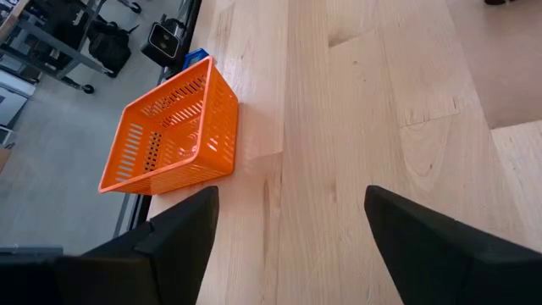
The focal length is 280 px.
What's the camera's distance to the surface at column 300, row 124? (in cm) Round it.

Somewhere near 23 cm.

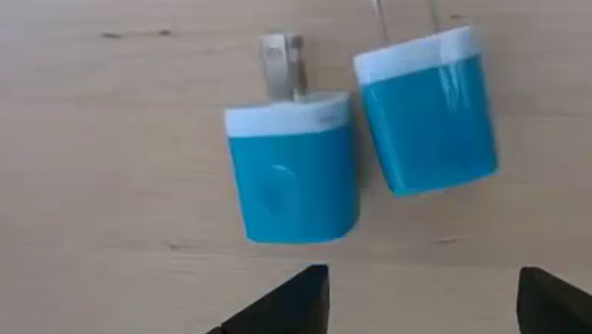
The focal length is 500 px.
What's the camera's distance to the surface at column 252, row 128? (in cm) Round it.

Somewhere near 12 cm.

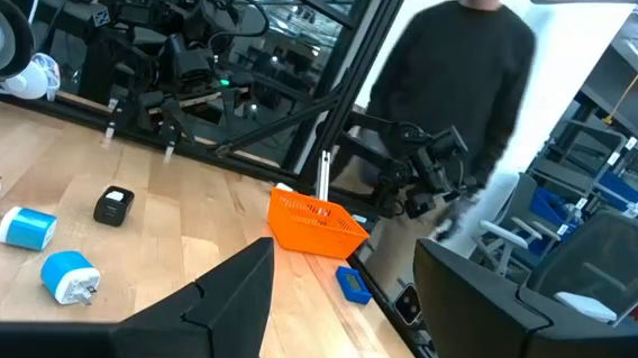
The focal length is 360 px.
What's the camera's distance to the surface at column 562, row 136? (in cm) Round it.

Somewhere near 323 cm.

